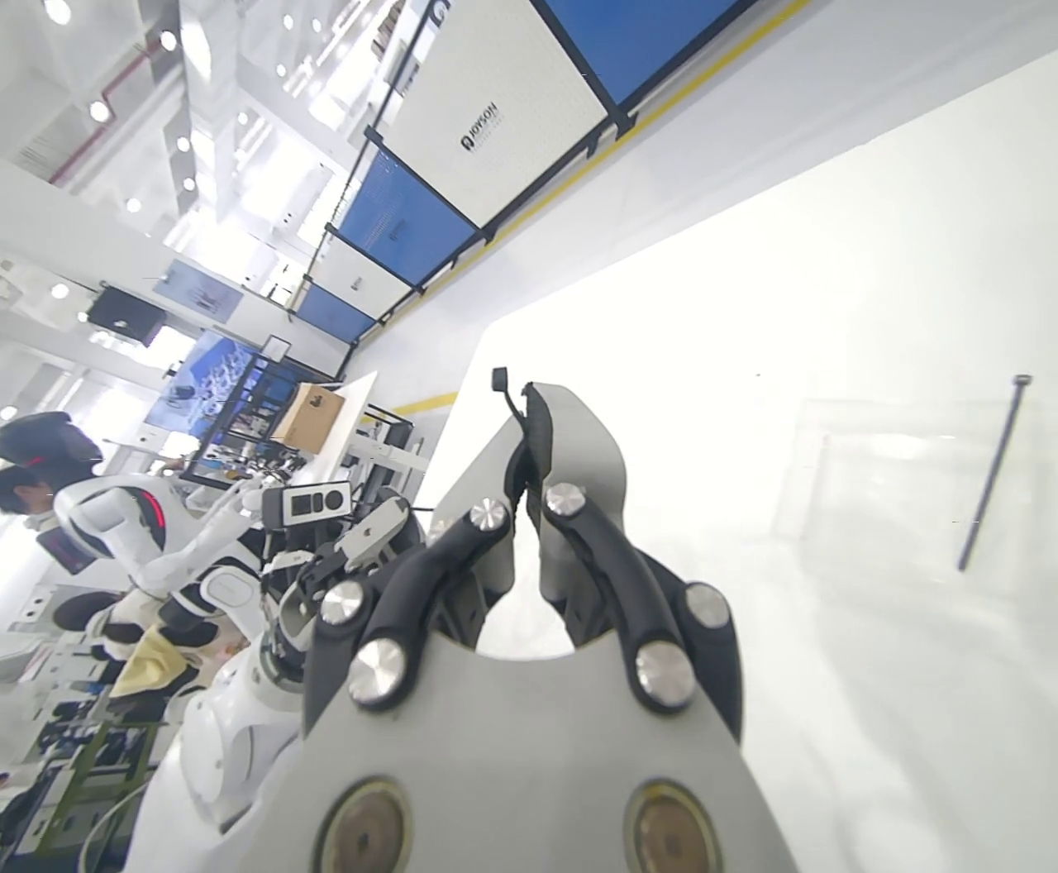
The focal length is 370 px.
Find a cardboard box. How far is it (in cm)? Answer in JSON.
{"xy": [310, 417], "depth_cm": 169.3}
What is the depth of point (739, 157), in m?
1.462
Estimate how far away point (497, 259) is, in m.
2.849
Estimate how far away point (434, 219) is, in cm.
297.3
